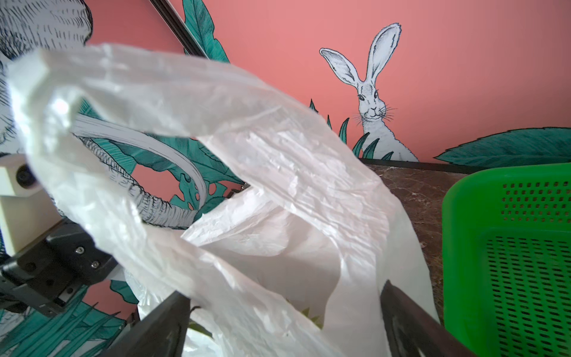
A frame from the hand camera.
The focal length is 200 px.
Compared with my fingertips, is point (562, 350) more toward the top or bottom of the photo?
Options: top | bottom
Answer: bottom
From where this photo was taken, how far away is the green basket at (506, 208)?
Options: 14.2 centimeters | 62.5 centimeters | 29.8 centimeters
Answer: 29.8 centimeters
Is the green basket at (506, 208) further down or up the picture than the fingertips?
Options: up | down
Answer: up
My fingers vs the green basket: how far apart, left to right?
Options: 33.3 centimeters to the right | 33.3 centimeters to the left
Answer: 33.3 centimeters to the right
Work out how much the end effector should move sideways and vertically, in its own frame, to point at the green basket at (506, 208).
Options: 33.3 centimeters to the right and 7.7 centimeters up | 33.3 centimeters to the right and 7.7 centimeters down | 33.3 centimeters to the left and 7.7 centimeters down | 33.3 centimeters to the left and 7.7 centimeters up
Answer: 33.3 centimeters to the right and 7.7 centimeters down
